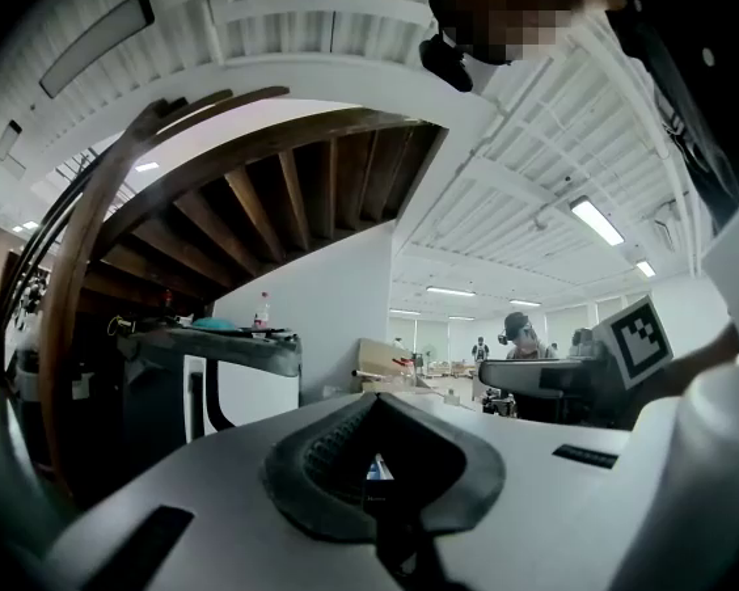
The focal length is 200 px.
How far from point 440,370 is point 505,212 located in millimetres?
4133

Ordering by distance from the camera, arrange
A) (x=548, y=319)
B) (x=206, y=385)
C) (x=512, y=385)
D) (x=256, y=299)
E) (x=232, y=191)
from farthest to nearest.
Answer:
(x=548, y=319) > (x=256, y=299) > (x=232, y=191) > (x=206, y=385) > (x=512, y=385)

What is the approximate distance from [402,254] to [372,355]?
64.14 inches

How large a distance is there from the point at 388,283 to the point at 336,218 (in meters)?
0.870

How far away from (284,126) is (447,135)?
0.951 meters

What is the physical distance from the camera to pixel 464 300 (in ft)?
15.075

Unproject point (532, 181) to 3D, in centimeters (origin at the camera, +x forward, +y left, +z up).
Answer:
(137.0, -151.2, 107.4)

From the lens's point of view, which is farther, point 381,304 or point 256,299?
point 381,304

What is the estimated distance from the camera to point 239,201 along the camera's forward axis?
0.902 m

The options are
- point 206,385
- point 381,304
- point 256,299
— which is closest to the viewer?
point 206,385

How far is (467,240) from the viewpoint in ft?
8.554

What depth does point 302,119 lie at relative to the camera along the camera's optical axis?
78.3 centimetres

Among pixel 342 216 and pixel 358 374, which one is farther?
pixel 342 216

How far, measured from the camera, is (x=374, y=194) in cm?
168.3

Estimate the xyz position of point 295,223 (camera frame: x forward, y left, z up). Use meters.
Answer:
(1.408, 0.562, 0.547)

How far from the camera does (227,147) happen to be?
683mm

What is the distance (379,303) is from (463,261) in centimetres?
189.1

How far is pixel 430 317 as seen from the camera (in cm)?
499.4

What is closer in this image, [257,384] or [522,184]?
[257,384]

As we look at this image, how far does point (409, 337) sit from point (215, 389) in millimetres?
4628

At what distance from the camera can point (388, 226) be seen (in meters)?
2.239

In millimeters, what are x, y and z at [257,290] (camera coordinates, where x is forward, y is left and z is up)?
(1775, 1082, 52)

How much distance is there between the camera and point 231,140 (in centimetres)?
69.5
